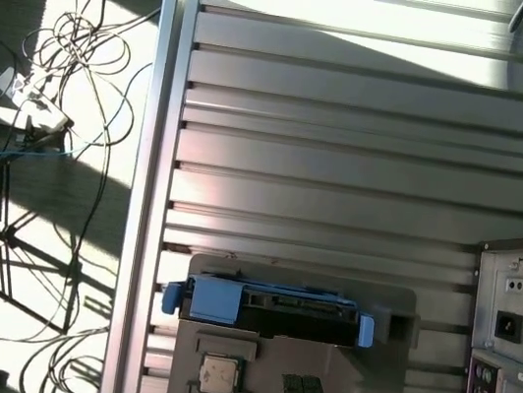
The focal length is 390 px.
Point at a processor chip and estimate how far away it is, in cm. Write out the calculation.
Position in the image: (218, 371)
Opposite edges: (199, 372), (237, 378)
Span in pixels = sqrt((237 - 199)**2 + (378 - 372)**2) = 38 px
Real span ~ 3.4 cm
Distance from the camera = focal length * real span / span in pixels = 390 * 3.4 / 38 = 34.9 cm
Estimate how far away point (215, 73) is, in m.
0.381
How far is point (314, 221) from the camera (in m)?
0.378
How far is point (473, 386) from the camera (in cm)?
35.4
